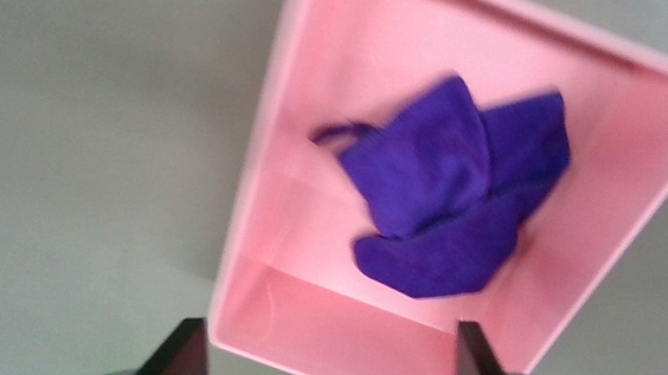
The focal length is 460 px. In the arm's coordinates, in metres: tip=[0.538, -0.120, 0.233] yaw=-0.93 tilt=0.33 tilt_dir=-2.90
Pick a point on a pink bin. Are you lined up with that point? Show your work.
Pink bin: pixel (378, 18)
Where the gripper would land: (384, 134)
Offset right in the picture ≈ -0.007 m
Offset up in the picture ≈ 0.084 m
Picture right, in the arm's axes = (cos(yaw), sin(yaw)) = (cos(-0.93), sin(-0.93)) = (0.598, -0.802)
Picture up, in the arm's axes = (-sin(yaw), cos(yaw)) = (0.802, 0.598)
Move = offset right * picture right + offset up * picture up = -0.007 * (0.598, -0.802) + 0.084 * (0.802, 0.598) = (0.063, 0.056) m
New position = tip + move = (0.538, -0.120) + (0.063, 0.056) = (0.601, -0.064) m
Length of the move = sqrt(0.063^2 + 0.056^2) = 0.084 m
Lined up (within 0.02 m)? 0.084 >= 0.02, so no
